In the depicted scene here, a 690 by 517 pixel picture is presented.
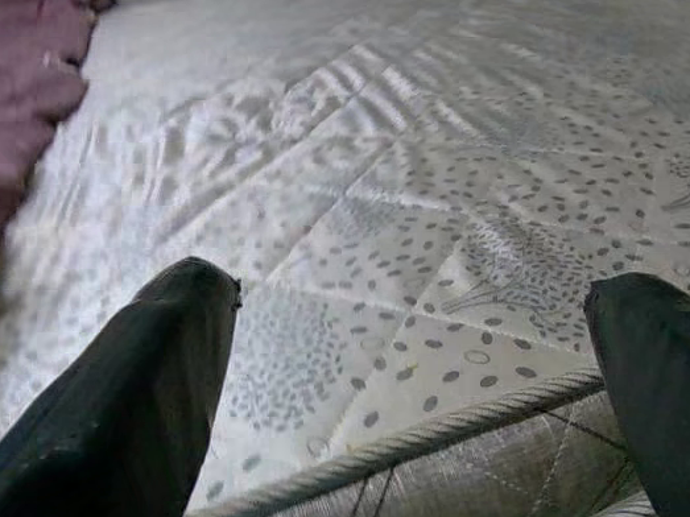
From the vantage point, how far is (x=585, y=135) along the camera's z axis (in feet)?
1.38

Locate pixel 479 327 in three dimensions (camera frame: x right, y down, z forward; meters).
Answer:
(0.069, 0.036, 0.273)

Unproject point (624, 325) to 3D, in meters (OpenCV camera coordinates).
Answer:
(0.047, 0.011, 0.087)

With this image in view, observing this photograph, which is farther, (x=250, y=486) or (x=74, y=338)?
(x=74, y=338)

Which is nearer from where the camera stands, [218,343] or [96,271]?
[218,343]

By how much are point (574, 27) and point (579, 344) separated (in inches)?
21.73

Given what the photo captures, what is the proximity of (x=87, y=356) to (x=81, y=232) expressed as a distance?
1.311ft

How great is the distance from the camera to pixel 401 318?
0.947 feet

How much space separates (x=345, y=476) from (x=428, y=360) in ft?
0.23

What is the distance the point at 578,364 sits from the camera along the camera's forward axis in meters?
0.24

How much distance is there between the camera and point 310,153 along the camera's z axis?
47.5 centimetres

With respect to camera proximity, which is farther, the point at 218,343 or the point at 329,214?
the point at 329,214

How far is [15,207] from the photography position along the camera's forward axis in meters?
0.48

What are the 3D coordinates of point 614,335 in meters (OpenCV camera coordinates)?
(0.047, 0.013, 0.091)

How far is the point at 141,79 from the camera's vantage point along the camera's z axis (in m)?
0.76

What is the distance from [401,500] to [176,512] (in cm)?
16.5

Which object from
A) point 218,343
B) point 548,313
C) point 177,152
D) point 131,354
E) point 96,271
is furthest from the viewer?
point 177,152

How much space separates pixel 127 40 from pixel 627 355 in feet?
3.51

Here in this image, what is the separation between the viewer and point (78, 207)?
0.47 metres

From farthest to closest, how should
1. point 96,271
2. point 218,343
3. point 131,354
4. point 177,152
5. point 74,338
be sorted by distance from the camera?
point 177,152, point 96,271, point 74,338, point 218,343, point 131,354

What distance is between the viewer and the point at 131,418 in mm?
61

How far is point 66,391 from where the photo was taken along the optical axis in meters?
0.06
